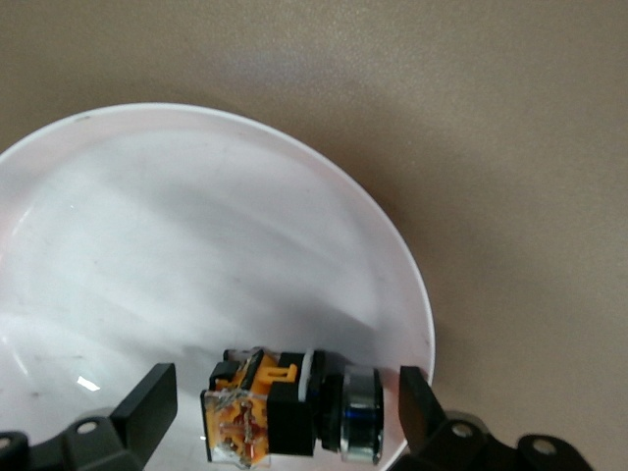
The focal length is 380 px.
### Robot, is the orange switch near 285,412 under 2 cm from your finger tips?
No.

